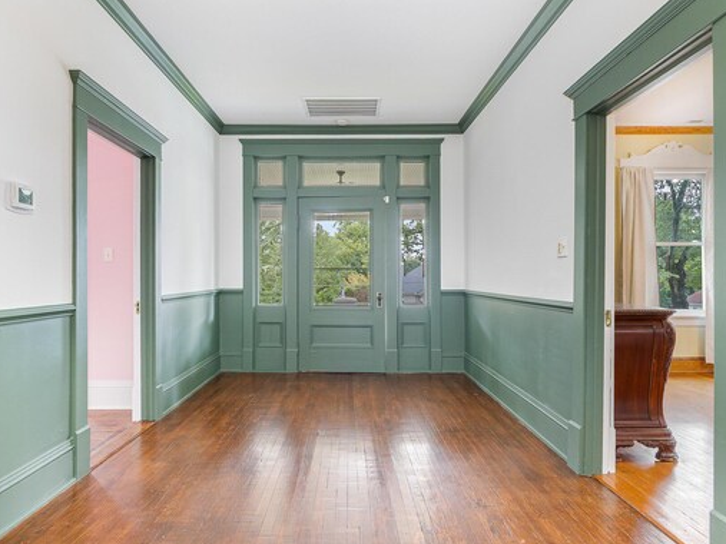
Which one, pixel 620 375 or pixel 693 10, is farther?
pixel 620 375

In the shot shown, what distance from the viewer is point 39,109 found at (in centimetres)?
243

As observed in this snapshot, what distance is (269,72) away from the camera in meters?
4.33

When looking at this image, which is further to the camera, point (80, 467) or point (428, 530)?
point (80, 467)

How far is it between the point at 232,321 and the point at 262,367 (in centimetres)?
64

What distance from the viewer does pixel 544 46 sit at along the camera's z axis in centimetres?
355

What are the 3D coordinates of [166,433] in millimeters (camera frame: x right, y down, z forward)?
(-1416, 1162, 3592)

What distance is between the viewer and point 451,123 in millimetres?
5915

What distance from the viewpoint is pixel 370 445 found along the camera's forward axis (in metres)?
3.40

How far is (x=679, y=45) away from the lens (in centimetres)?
219

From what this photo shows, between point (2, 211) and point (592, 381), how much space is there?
3.15m

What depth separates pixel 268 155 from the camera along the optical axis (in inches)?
232

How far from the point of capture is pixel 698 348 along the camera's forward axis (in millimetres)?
6227

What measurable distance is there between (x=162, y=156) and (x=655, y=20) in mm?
3370

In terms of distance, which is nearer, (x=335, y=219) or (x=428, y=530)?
(x=428, y=530)

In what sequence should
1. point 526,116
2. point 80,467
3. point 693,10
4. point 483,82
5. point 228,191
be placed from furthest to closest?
1. point 228,191
2. point 483,82
3. point 526,116
4. point 80,467
5. point 693,10

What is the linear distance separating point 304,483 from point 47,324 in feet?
5.20

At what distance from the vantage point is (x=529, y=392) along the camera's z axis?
390cm

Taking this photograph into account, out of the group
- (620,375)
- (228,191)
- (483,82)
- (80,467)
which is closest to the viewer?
(80,467)

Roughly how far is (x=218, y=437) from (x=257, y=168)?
3399 millimetres

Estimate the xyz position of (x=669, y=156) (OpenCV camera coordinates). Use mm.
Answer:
(3535, -1334, 6202)

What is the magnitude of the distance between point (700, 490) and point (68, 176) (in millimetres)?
3788

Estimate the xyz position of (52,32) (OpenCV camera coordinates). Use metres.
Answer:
(-1.59, -1.23, 2.53)
